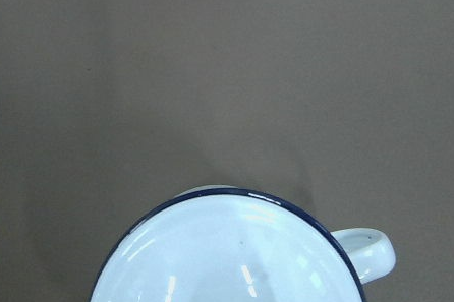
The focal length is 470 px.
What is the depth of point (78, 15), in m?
0.30
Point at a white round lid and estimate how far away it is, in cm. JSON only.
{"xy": [223, 262], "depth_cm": 19.7}
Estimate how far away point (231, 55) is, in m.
0.30
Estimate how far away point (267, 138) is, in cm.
29.1
